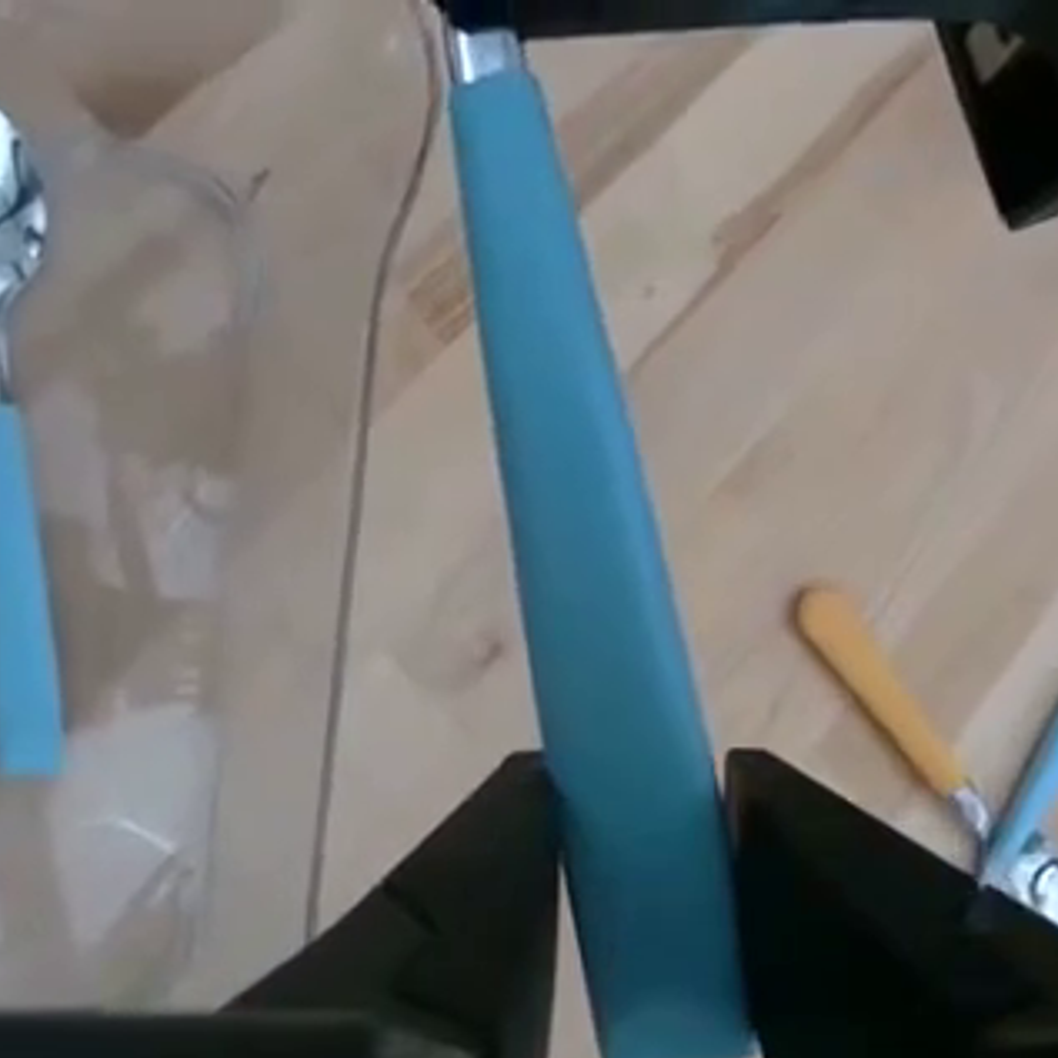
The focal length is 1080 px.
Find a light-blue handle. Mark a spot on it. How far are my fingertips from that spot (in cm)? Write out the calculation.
Where the fingertips would meet: at (638, 793), depth ~ 10.9 cm
Light-blue handle: at (629, 749), depth ~ 9.3 cm
Ahead = object depth - fingertip depth = 9.3 - 10.9 = -1.6 cm
Right of the fingertips ~ -0.2 cm
Down from the fingertips ~ -0.6 cm
Total distance = sqrt(ahead**2 + right**2 + down**2) = sqrt((-1.6)**2 + (-0.2)**2 + (-0.6)**2) = 1.7 cm
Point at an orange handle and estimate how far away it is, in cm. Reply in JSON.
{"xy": [829, 615], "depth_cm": 37.5}
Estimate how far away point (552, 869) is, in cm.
8.7
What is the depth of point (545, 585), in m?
0.099
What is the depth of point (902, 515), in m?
0.395
